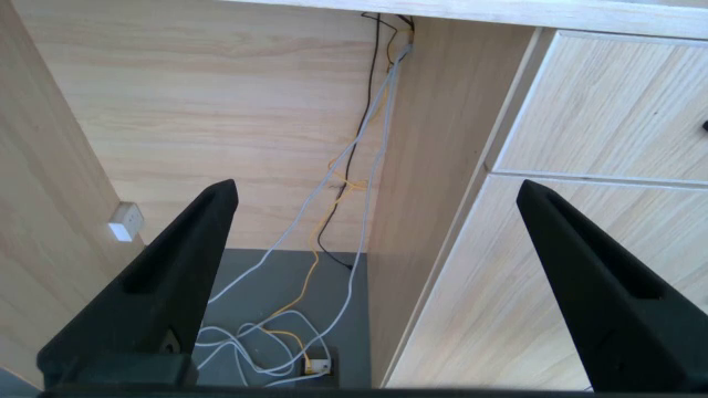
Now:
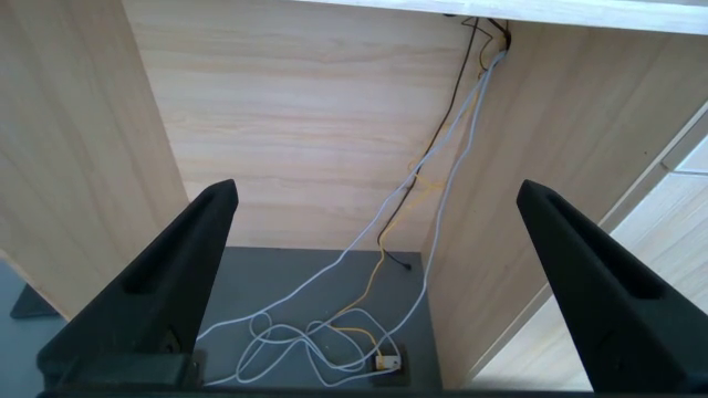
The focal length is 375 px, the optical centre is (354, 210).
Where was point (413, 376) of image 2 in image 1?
[342, 379]
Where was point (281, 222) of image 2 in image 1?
hidden
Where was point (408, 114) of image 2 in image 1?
[327, 110]
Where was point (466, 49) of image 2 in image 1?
[374, 42]
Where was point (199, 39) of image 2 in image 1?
[96, 32]
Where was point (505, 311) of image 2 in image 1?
[402, 317]
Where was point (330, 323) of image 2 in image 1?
[262, 325]
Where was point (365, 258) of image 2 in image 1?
[307, 258]
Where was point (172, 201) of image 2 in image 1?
[92, 199]
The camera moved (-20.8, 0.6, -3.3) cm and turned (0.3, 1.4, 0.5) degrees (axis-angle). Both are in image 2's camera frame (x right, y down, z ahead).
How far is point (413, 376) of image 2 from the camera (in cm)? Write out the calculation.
In image 1: (342, 379)
Lens distortion: small
Corrected for the turn = (342, 379) rotated by (-0.3, -1.4, -0.5) degrees = (334, 382)
Shift in x = 334 − 413 = -79 px
Pixels from centre = 334 − 354 = -20 px
Depth = (focal length × move right − pixels from centre × move ahead) / shift = (375 × (-20.8) − (-20) × (-3.3)) / (-79) = (-7800 − 66) / (-79) = -7866 / (-79) = 99.6 cm
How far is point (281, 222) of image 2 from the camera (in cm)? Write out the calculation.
In image 1: hidden, so can't triangulate
Depth ≈ 112.4 cm
